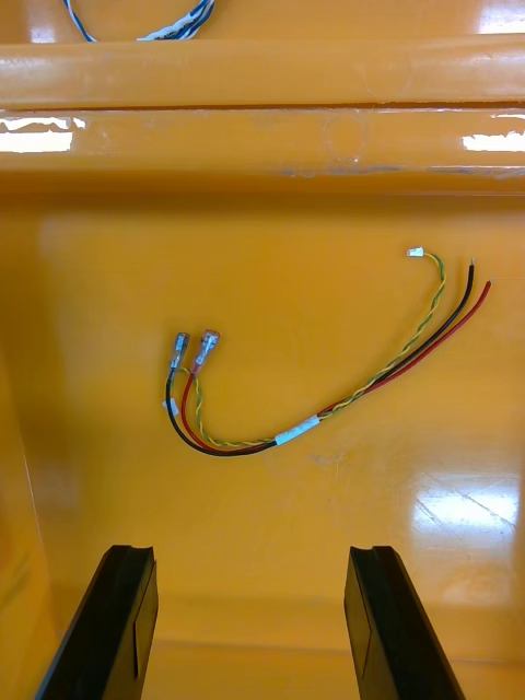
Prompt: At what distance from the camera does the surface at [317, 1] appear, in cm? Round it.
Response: 16 cm

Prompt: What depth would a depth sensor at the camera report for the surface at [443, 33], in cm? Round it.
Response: 16 cm

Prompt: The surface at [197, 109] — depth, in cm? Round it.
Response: 11 cm

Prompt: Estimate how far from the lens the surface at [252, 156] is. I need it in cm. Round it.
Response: 12 cm

